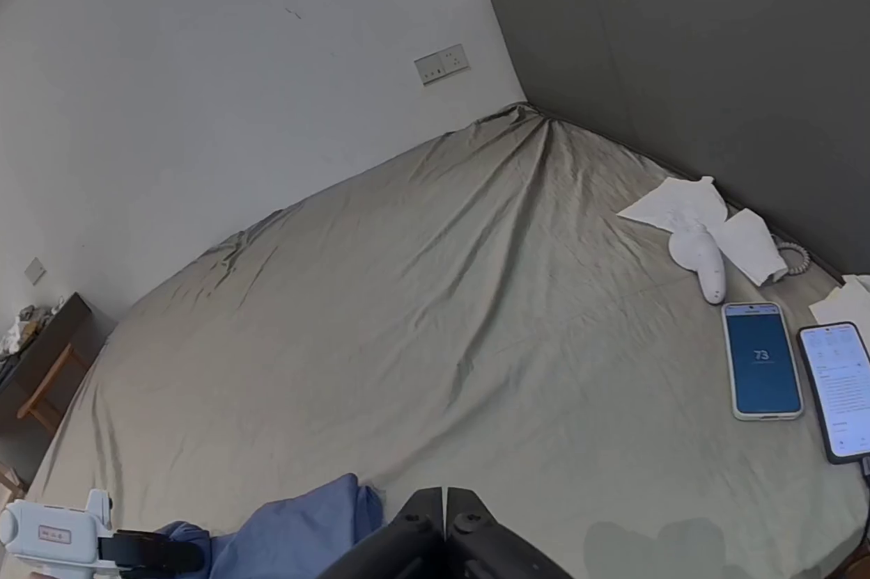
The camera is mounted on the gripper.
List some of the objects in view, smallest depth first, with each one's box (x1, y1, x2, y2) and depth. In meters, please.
1. blue screen smartphone: [722, 303, 802, 420]; 0.306 m
2. wall socket: [414, 44, 469, 85]; 1.191 m

